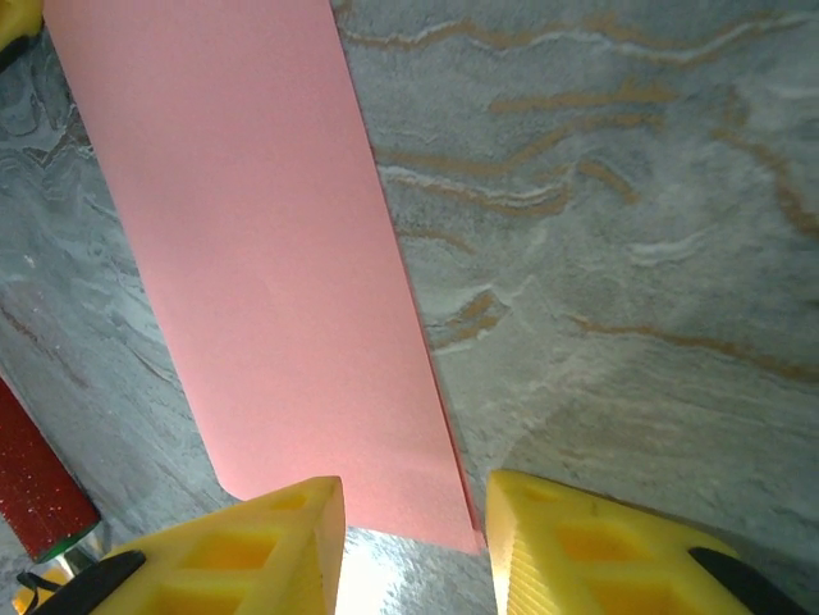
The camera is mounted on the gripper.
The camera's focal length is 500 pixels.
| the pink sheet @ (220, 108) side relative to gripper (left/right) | left |
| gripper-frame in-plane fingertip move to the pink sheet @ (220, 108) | left by 4 cm, up by 7 cm |
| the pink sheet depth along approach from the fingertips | 4 cm |
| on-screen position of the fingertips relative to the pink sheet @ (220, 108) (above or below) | below |
